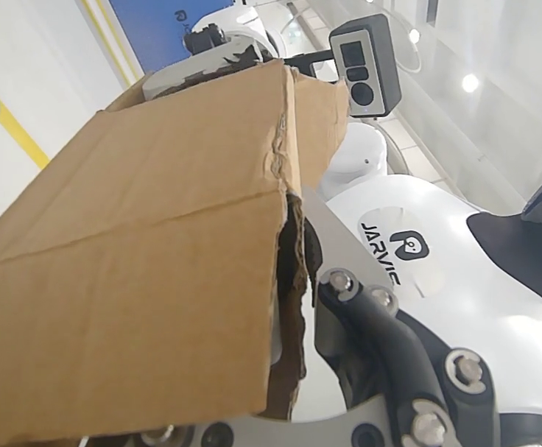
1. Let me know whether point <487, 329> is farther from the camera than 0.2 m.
Yes.
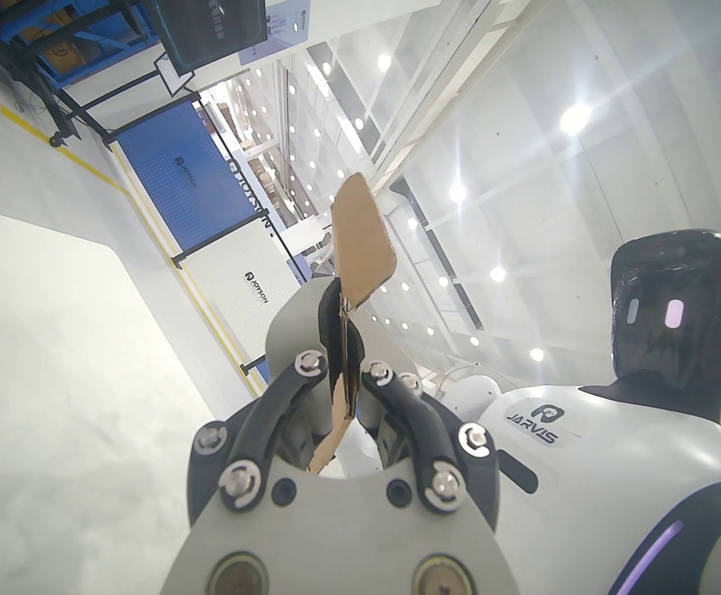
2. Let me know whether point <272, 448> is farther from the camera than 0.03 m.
Yes.
